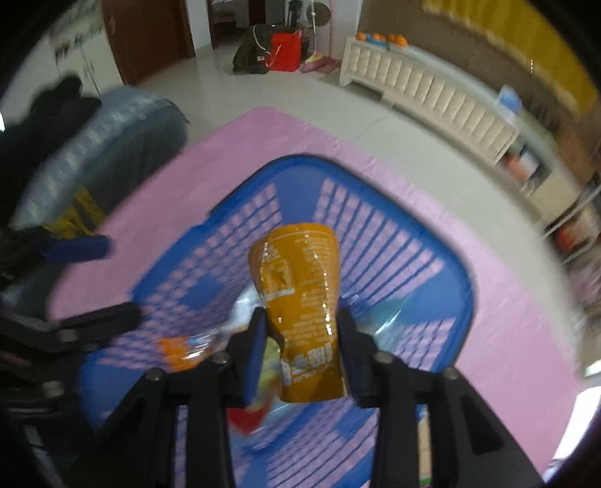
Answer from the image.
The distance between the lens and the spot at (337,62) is 128.3cm.
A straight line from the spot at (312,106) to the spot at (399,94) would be 52.4cm long.
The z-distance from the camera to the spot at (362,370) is 7.0cm.
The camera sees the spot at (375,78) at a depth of 101.2cm.
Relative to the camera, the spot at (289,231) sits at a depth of 11.3cm.
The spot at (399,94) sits 100.0cm from the camera.
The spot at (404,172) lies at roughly 89.9cm from the camera.
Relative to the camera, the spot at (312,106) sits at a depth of 107.1cm.
